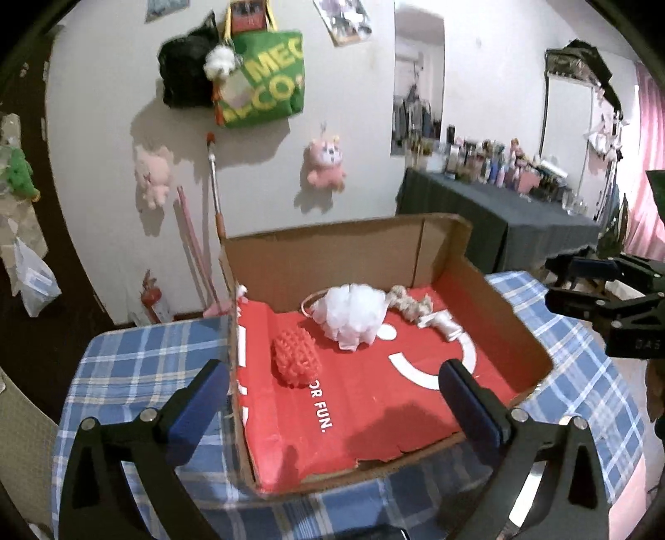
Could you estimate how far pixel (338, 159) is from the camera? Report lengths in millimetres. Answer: 976 millimetres
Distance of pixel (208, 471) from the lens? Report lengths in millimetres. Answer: 195 millimetres
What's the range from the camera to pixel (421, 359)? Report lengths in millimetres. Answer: 318 millimetres
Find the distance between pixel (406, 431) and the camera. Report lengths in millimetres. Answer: 240 millimetres
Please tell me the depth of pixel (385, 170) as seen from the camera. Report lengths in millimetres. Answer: 1144 millimetres
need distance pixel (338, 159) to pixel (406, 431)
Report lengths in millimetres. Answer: 1016 millimetres
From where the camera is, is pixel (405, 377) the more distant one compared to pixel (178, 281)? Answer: no
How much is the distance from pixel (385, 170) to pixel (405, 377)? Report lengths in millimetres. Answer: 1106 millimetres
